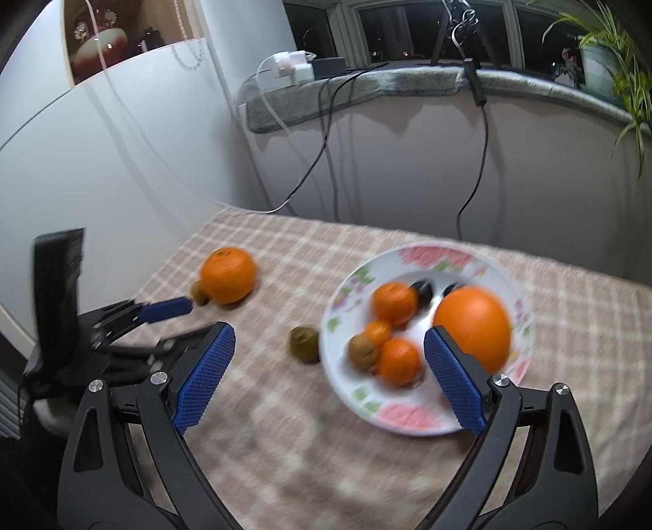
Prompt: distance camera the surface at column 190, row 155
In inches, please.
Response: 16.7 inches

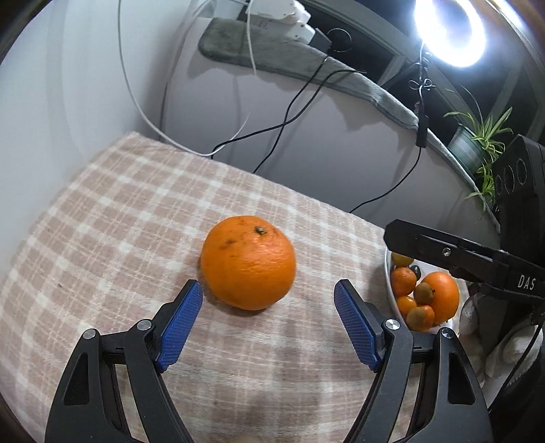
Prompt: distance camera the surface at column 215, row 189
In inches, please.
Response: 9.1 inches

